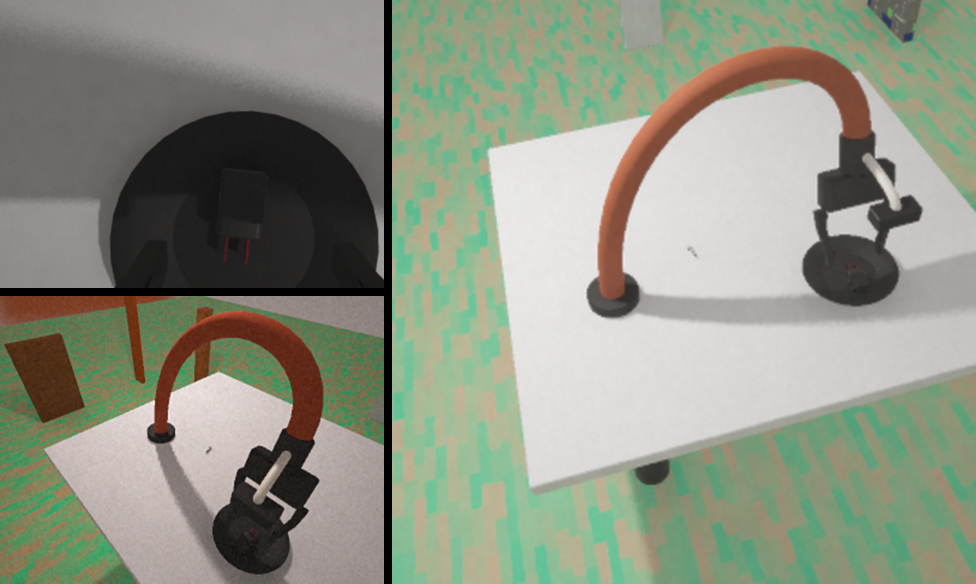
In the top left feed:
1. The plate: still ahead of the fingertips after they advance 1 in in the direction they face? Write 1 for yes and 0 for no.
1
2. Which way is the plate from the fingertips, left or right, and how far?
1.2 in to the right
